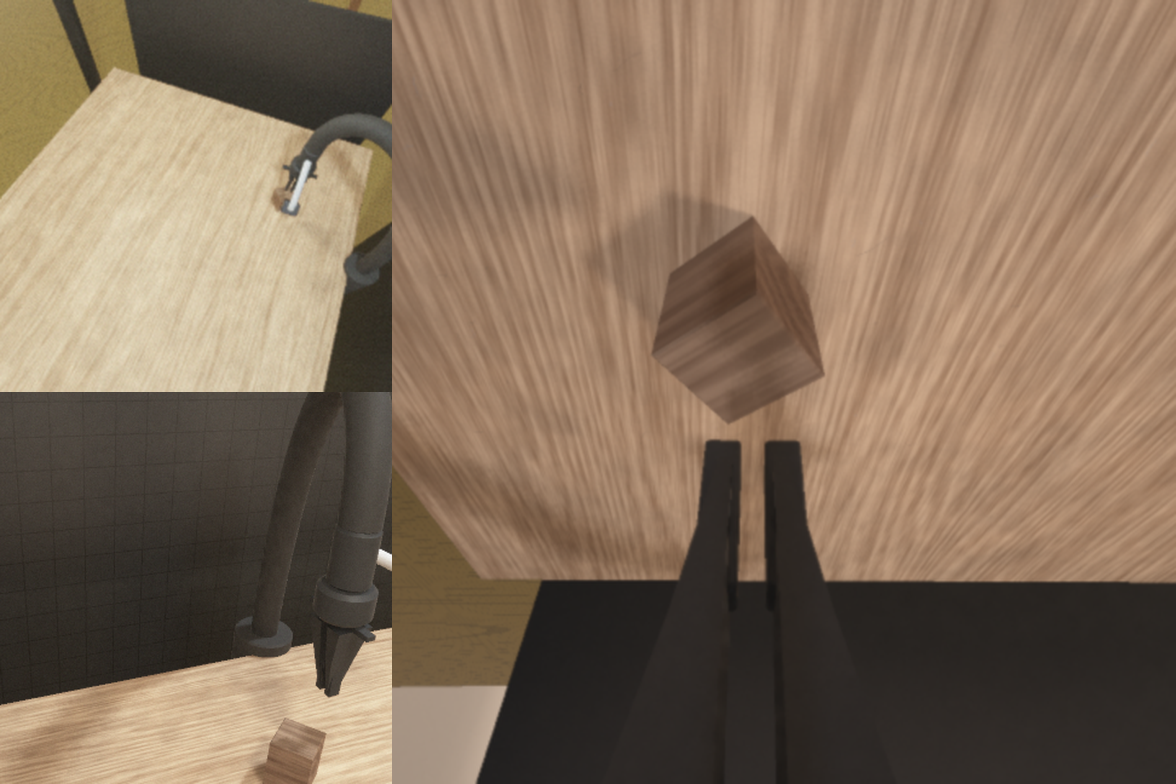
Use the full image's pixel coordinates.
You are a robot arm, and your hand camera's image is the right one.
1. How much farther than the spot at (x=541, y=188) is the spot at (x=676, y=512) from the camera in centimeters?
approx. 17.4 centimetres
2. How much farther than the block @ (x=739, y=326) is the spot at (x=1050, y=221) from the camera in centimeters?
approx. 5.2 centimetres
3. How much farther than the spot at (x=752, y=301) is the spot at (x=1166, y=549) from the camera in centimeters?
approx. 30.1 centimetres
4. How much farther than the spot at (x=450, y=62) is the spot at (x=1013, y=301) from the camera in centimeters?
approx. 8.9 centimetres
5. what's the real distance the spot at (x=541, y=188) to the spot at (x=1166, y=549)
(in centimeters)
approx. 59.1 centimetres
